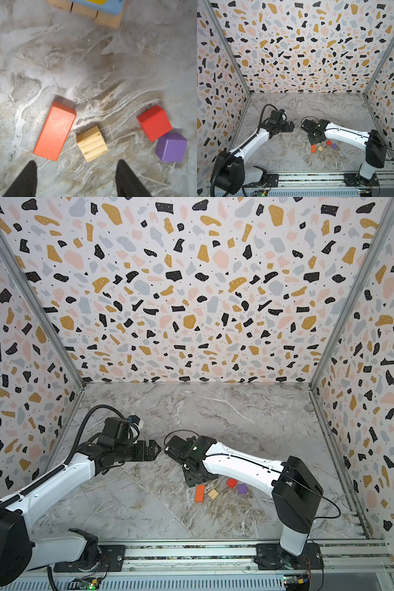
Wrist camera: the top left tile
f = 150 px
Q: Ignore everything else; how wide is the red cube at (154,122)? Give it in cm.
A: 3 cm
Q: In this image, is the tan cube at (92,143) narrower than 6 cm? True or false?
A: True
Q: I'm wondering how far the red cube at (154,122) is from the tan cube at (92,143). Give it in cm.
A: 8 cm
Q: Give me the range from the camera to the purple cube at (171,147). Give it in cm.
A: 19 cm
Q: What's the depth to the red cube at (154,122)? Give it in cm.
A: 18 cm
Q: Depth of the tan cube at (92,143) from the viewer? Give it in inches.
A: 7 in
